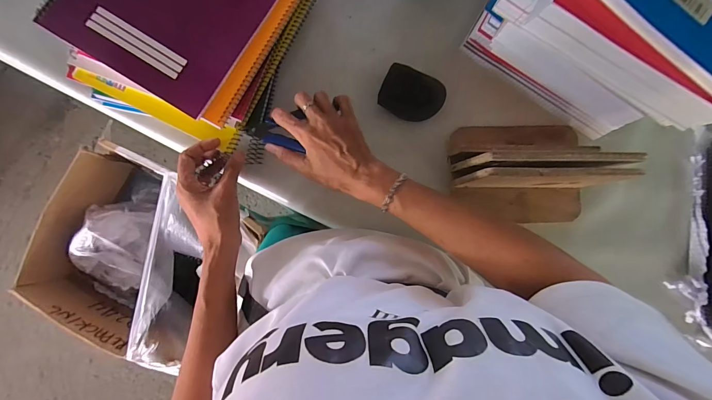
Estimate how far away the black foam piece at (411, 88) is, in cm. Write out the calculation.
Opposite edges: (382, 82), (440, 109)
Real size ≈ 8.9 cm
Size in the image = √((440 - 382)² + (109 - 82)²) = 64 px
Focal length ≈ 350 px
Distance = focal length × real size / size in the image = 350 × 8.9 / 64 = 48.7 cm
